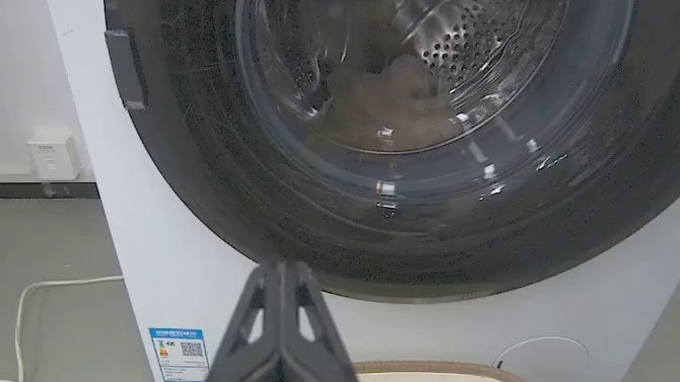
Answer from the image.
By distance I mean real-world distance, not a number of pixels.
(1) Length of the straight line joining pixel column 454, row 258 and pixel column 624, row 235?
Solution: 5.8 inches.
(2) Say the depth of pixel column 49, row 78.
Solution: 39.7 inches.
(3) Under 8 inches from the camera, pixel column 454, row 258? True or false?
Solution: False.
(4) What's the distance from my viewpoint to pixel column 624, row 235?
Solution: 18.2 inches.
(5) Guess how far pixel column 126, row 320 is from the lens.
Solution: 31.0 inches.
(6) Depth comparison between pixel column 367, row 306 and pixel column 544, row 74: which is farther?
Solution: Pixel column 367, row 306.
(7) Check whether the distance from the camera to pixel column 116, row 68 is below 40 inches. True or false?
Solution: True.
